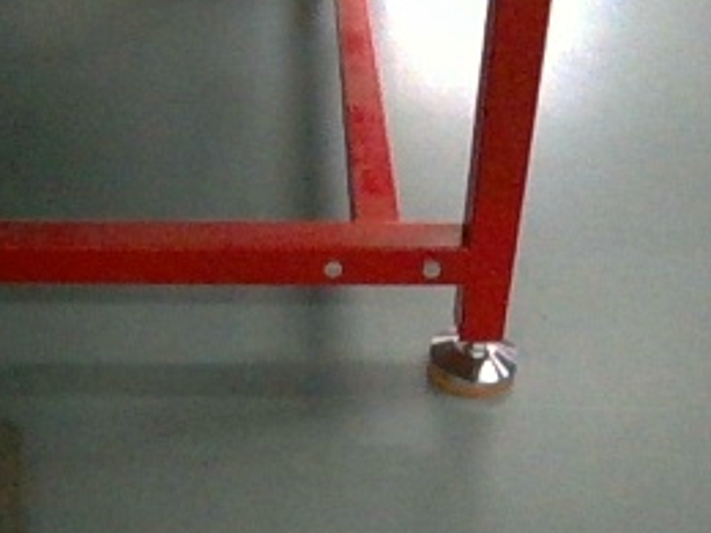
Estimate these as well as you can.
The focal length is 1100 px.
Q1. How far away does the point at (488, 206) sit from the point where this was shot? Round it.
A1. In this image, the depth of the point at (488, 206) is roughly 91 centimetres.

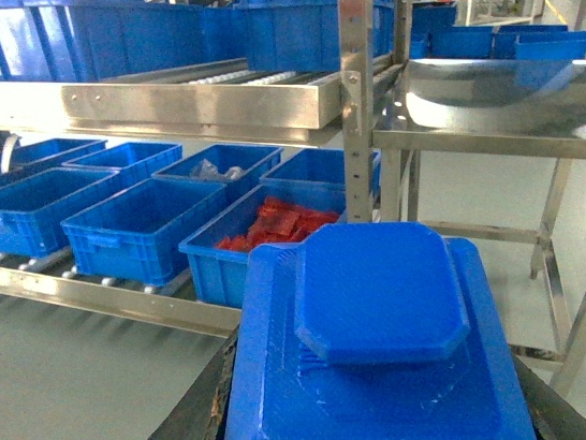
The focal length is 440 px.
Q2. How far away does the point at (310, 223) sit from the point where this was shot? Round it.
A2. In this image, the depth of the point at (310, 223) is roughly 133 centimetres.

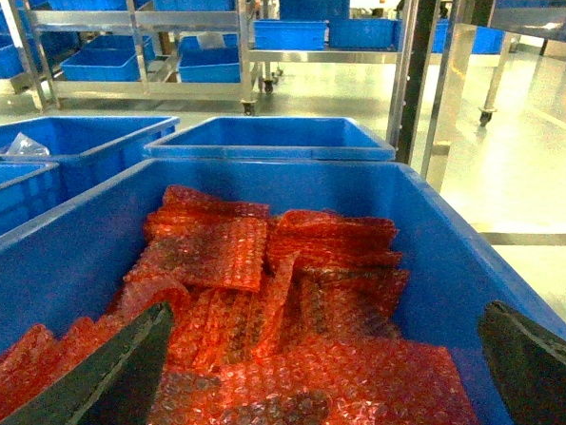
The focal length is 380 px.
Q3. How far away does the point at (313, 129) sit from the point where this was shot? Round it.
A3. In this image, the depth of the point at (313, 129) is roughly 95 centimetres.

